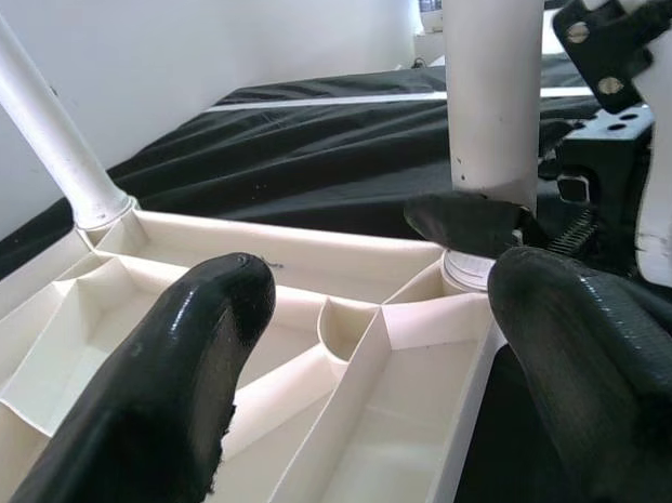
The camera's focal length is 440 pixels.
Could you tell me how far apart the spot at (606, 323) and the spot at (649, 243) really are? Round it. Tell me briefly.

About 10 cm apart.

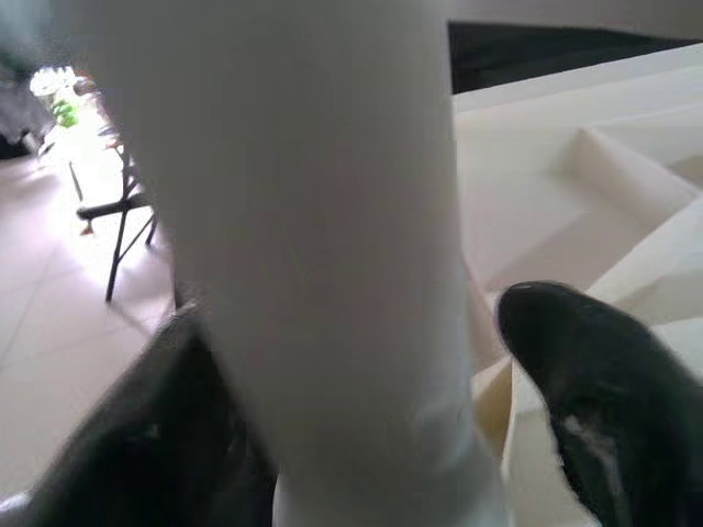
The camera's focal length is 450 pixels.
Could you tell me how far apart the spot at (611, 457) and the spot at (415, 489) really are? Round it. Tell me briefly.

About 3 cm apart.

